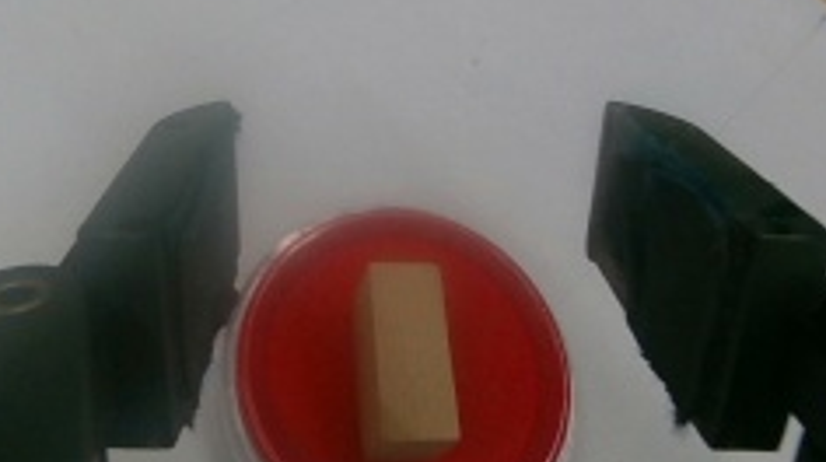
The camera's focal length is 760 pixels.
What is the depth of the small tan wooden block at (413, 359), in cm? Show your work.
Actual size: about 1.7 cm
Edge pixels: (363, 365), (450, 356)
Size in pixels = sqrt((450 - 363)^2 + (365 - 356)^2) = 87 px
Depth = focal length * actual size / size in pixels = 760 * 1.7 / 87 = 14.9 cm
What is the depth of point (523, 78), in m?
0.24
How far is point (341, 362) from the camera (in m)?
0.17
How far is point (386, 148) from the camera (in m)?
0.22
